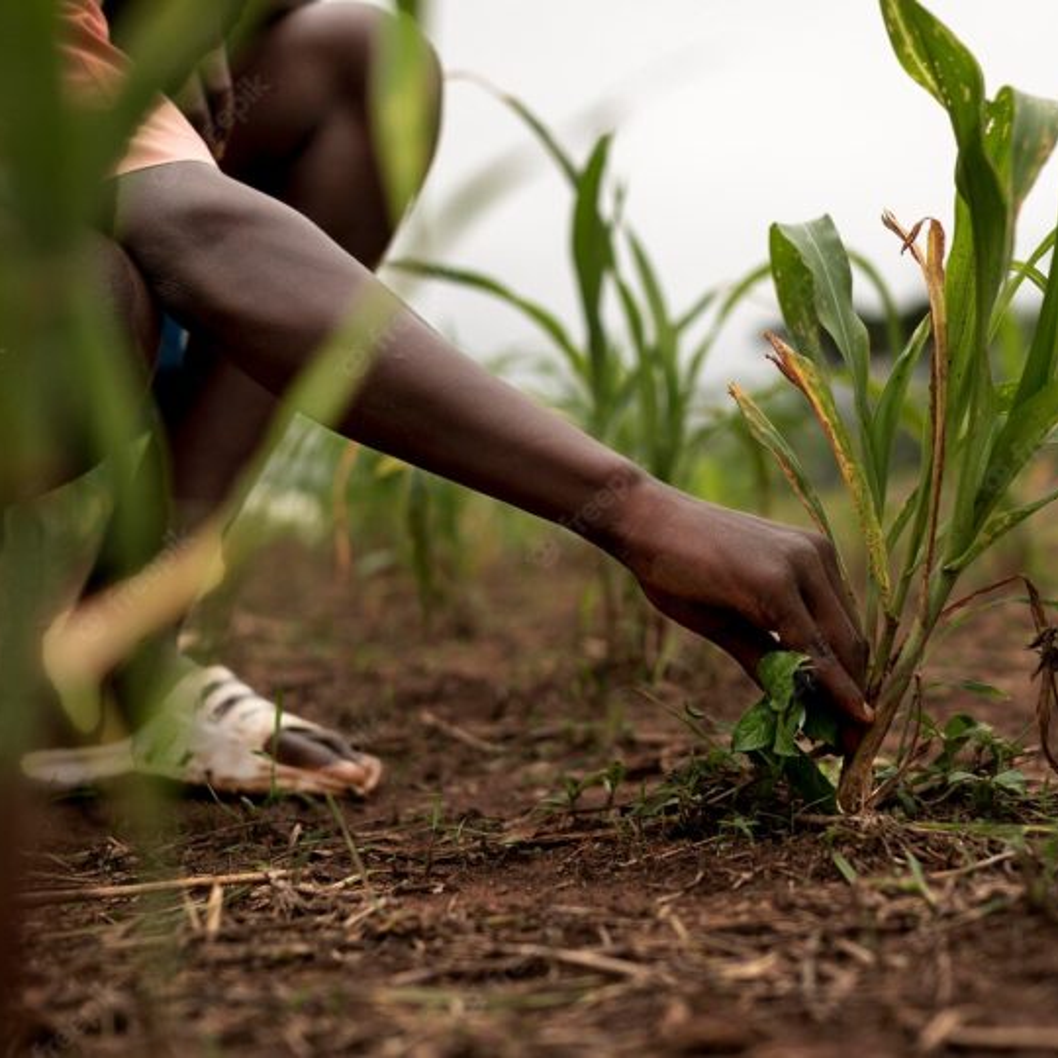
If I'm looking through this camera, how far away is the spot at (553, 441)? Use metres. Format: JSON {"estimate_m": 1.005}
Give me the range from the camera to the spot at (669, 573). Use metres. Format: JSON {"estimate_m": 1.012}
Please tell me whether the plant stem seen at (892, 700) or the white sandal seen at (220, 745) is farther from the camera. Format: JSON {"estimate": "white sandal"}
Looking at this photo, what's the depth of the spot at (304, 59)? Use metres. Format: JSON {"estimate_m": 1.446}
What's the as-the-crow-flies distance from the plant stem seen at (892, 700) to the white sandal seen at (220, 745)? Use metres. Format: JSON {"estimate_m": 0.499}
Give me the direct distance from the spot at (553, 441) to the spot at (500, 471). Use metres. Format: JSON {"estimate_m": 0.030}
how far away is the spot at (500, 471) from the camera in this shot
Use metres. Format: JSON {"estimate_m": 1.010}
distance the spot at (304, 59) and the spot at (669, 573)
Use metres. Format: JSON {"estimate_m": 0.616}
